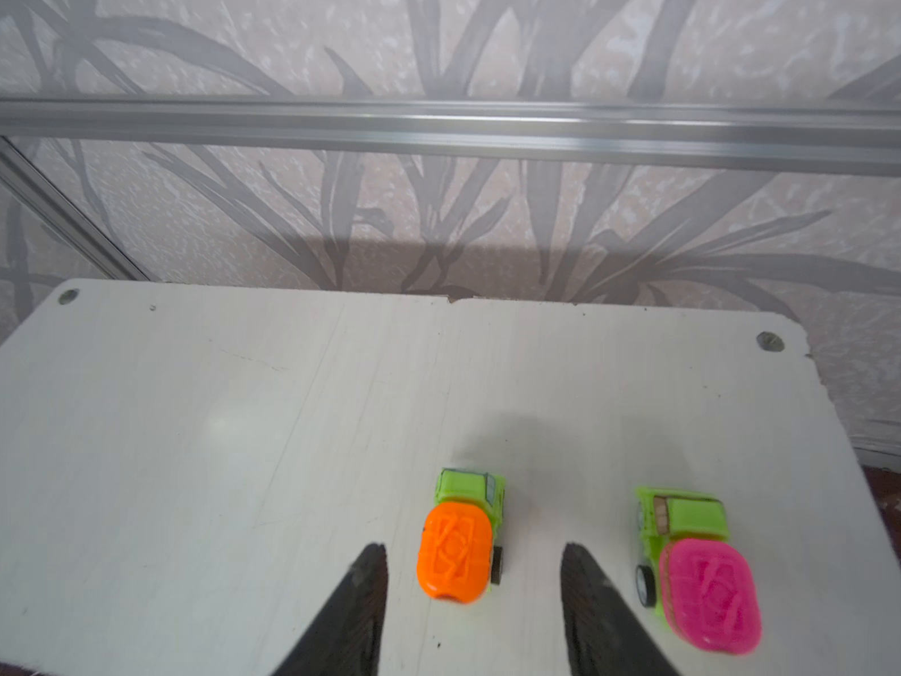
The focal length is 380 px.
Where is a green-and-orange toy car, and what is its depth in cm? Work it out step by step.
Pixel: (458, 567)
Opposite edges: (423, 530), (496, 541)
Apparent size = √((496 - 423)² + (541 - 530)²) = 74 px
Actual size ≈ 2.6 cm
Depth = focal length × actual size / apparent size = 380 × 2.6 / 74 = 13.4 cm
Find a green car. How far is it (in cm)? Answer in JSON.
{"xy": [677, 513], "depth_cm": 13.7}
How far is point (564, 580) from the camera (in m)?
0.093
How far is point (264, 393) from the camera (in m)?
0.221
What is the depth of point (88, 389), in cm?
23.6
